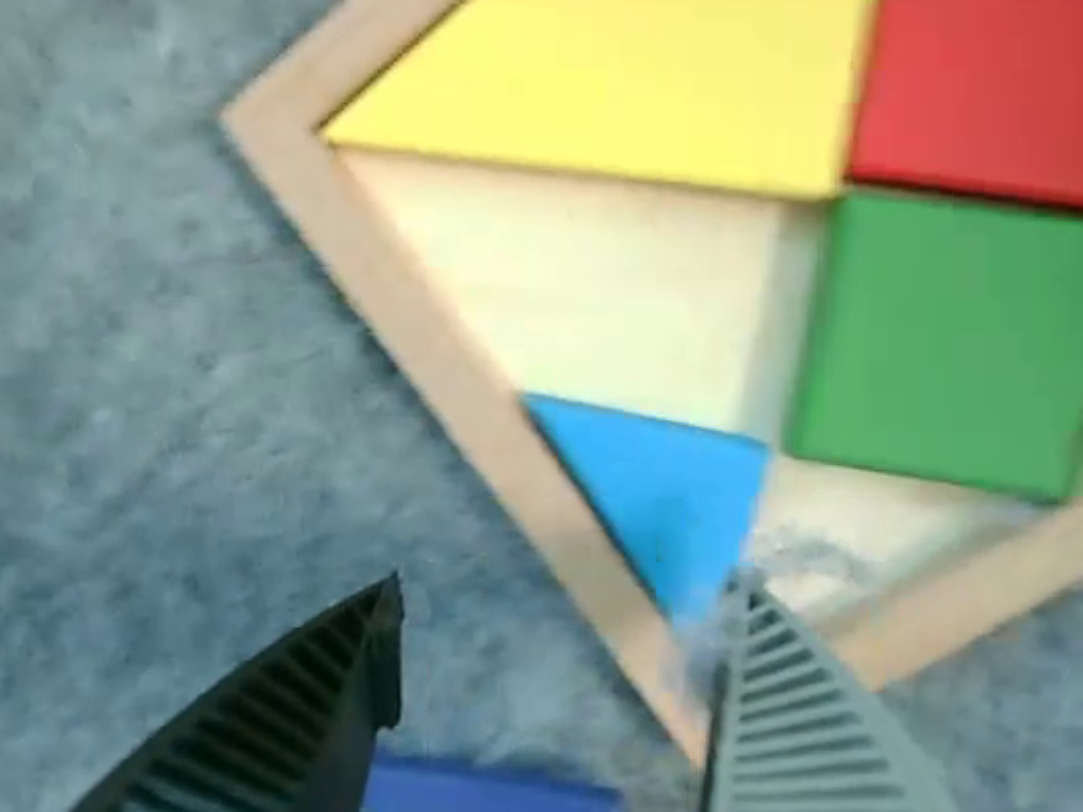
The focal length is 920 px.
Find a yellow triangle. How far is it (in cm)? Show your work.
Pixel: (632, 74)
Edges: (426, 37), (854, 88)
Apparent size = √((854 − 426)² + (88 − 37)²) = 431 px
Physical size ≈ 5.6 cm
Distance = focal length × physical size / apparent size = 920 × 5.6 / 431 = 12.0 cm
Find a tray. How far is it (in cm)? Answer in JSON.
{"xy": [386, 314], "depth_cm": 13.6}
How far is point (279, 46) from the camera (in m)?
0.14
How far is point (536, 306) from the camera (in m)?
0.14
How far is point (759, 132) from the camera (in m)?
0.12
